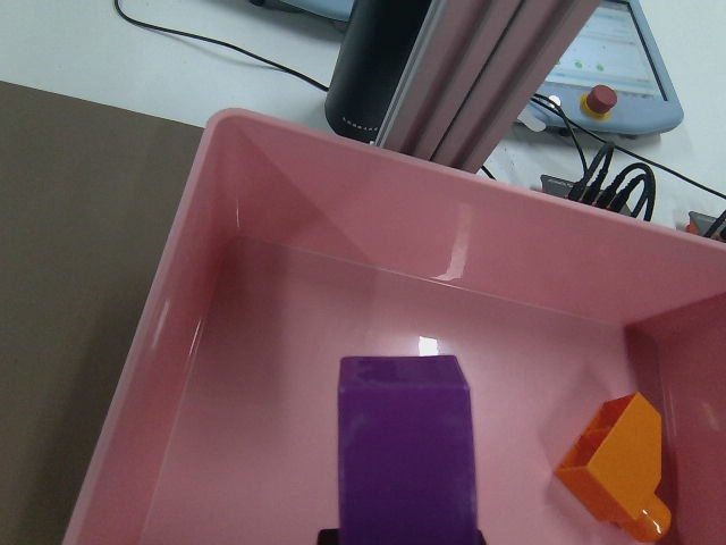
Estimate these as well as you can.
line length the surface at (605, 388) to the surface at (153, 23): 520 mm
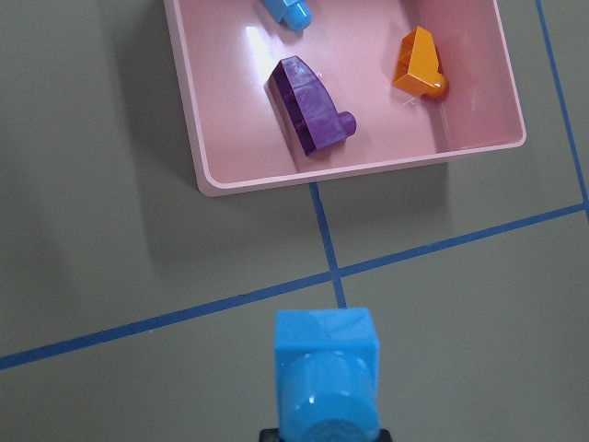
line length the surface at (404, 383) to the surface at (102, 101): 419 mm
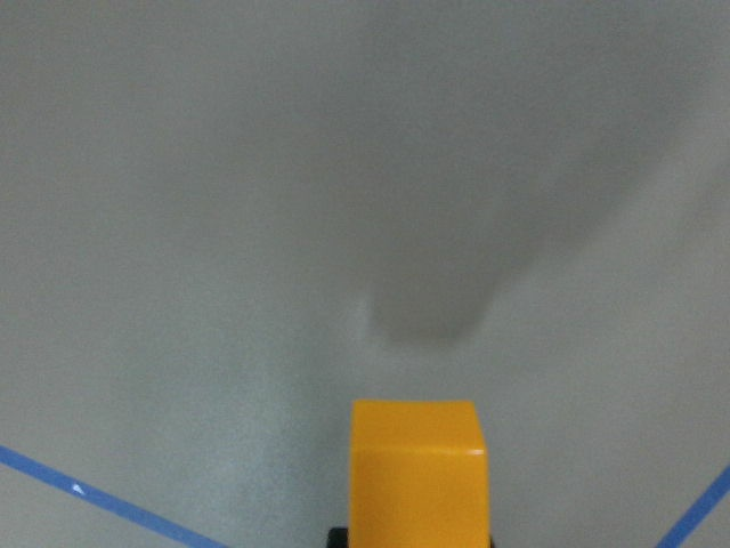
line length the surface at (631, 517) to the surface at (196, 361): 228 mm
